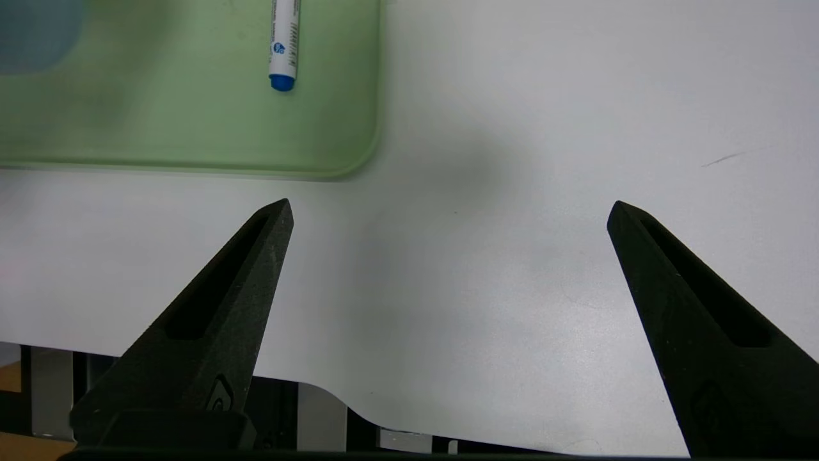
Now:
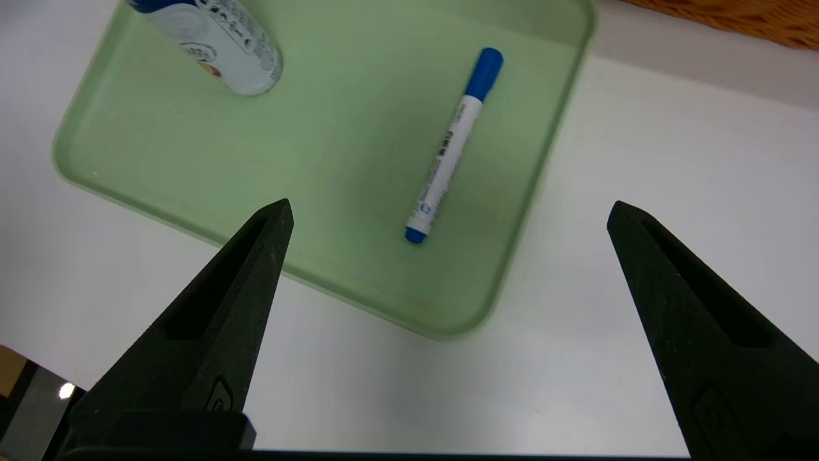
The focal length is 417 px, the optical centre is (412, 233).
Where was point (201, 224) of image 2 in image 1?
[76, 151]
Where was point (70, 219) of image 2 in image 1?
out of view
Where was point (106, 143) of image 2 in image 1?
out of view
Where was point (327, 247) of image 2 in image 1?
[203, 128]
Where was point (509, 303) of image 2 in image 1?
[396, 120]
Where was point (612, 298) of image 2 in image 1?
[494, 78]
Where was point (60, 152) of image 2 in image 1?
out of view
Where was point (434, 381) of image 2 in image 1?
[347, 222]
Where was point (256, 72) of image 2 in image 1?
out of view
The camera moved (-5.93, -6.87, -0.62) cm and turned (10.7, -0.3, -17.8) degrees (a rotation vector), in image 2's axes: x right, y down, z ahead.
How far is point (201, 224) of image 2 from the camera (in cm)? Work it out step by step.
Same point in image 1: (76, 151)
Lens distortion: small
With the camera's turn undone = (76, 151) rotated by (-10.7, 0.3, 17.8) degrees = (121, 135)
Shift in y = 135 − 224 = -89 px
Pixels from centre = 135 − 233 = -98 px
Depth = (focal length × move down − pixels from centre × move ahead) / shift = (417 × (-6.87) − (-98) × (-0.62)) / (-89) = (-2864.79 − 60.76) / (-89) = -2925.55 / (-89) = 32.9 cm
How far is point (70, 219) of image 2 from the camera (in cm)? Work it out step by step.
Same point in image 1: out of view, so can't triangulate
Estimated depth ≈ 34.3 cm
